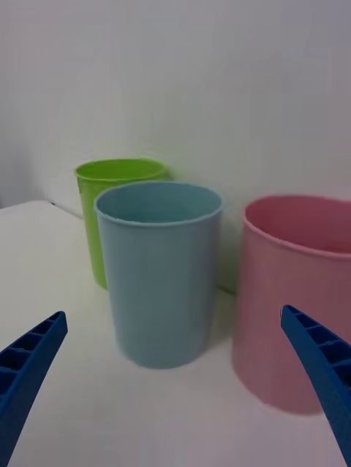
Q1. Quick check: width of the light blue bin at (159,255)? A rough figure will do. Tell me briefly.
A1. About 137 mm.

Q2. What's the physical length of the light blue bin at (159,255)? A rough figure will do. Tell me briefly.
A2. It comes to about 264 mm.

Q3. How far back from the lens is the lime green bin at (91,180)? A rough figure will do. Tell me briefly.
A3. I'd estimate 451 mm.

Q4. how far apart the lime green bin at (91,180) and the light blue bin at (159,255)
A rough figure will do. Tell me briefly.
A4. About 211 mm apart.

